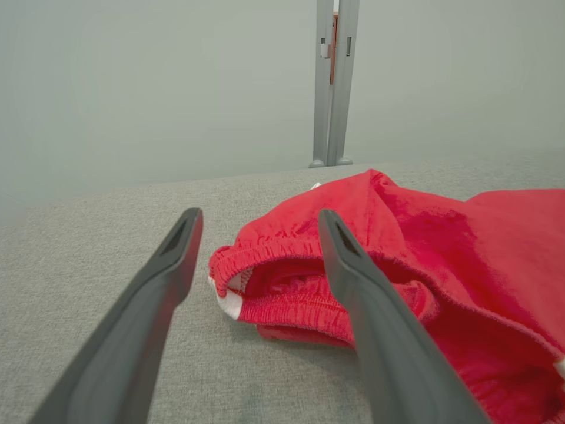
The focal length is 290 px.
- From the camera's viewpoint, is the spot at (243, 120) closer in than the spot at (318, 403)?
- no
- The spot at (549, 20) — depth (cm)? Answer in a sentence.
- The estimated depth of the spot at (549, 20) from the camera is 60.5cm.
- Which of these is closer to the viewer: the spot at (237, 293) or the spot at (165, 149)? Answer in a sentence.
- For the spot at (237, 293) versus the spot at (165, 149), closer to the camera is the spot at (237, 293).
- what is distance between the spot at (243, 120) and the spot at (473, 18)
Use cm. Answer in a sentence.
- The spot at (243, 120) and the spot at (473, 18) sit about 50.0cm from each other.
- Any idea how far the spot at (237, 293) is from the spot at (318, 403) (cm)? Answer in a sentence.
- The distance separating the spot at (237, 293) and the spot at (318, 403) is roughly 7.1cm.
